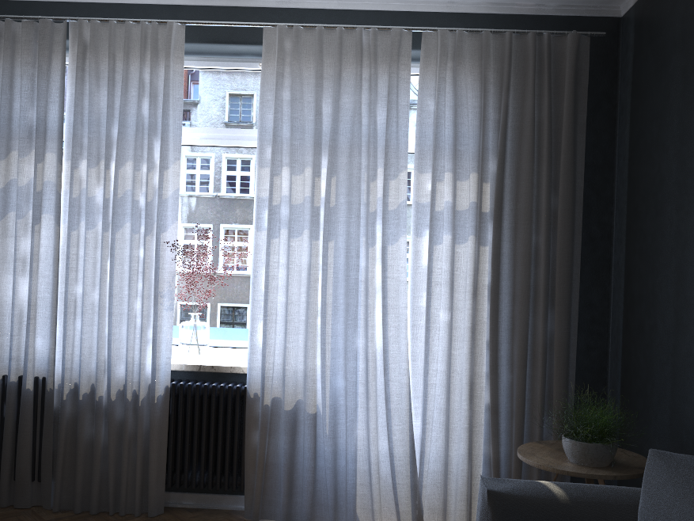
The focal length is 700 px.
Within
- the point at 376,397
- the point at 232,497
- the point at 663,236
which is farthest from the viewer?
the point at 232,497

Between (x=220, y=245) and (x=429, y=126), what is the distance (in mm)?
1472

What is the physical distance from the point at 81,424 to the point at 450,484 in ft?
6.82

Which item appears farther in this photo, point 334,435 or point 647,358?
point 334,435

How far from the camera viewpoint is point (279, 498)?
391 cm

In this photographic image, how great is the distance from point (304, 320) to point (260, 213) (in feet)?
2.12

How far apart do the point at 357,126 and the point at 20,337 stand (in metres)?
2.26

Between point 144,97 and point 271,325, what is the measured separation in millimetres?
1472

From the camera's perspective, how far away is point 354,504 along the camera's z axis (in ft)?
12.6

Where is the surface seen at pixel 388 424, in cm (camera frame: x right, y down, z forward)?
(22, 90, 383)

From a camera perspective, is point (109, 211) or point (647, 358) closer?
point (647, 358)

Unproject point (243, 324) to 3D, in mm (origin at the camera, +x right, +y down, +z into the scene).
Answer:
(-639, 393, 4342)

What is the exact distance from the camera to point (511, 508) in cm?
270

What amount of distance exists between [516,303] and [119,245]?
2239 millimetres

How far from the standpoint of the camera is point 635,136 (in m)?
3.75

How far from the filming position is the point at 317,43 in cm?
391

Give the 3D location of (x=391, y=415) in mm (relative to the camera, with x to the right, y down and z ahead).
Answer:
(242, 844, 3822)

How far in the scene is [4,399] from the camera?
4030mm

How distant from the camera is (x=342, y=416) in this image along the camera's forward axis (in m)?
3.90

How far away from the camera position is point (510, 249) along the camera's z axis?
12.8 feet

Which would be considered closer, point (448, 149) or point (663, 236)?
point (663, 236)

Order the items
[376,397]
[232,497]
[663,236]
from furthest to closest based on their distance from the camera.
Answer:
[232,497] > [376,397] > [663,236]

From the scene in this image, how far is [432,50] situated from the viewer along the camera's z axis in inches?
154
